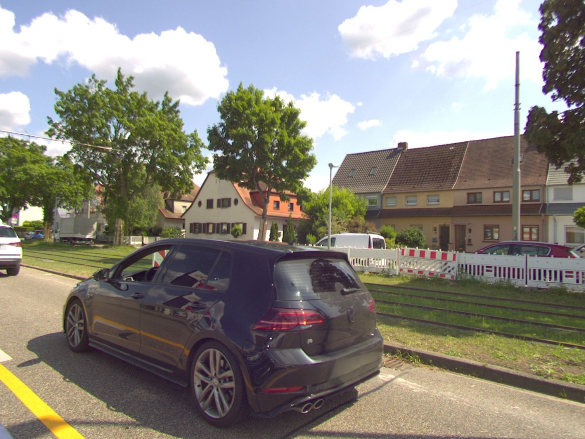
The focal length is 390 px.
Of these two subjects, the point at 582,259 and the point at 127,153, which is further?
the point at 127,153

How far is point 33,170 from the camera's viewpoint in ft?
132

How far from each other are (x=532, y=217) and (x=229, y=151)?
862 inches

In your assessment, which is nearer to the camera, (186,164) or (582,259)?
(582,259)

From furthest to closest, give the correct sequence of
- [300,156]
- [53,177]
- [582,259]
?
1. [53,177]
2. [300,156]
3. [582,259]

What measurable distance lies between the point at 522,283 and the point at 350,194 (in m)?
23.3

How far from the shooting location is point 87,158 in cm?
3623

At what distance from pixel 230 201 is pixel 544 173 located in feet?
96.0

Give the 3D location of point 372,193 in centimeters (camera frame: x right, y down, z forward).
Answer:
(752, -240, 3637)

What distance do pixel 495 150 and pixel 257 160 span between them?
71.5 feet

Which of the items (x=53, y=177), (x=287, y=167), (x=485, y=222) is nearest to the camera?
(x=287, y=167)

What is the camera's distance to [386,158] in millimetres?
39946

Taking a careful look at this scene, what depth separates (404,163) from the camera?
38.0 metres

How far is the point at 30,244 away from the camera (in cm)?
1112

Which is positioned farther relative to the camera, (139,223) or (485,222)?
(139,223)

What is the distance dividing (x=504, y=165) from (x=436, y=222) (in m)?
6.79

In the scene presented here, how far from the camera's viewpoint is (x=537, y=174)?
29.2 meters

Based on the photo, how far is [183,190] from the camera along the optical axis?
3745cm

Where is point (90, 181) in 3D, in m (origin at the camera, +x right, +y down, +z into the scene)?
(-18.69, -3.38, 35.43)

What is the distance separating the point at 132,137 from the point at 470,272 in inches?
1086

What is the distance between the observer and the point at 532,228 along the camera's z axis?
28.3 m

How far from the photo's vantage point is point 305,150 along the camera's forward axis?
18973 millimetres

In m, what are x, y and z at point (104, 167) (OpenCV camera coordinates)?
(-16.29, -4.34, 33.13)
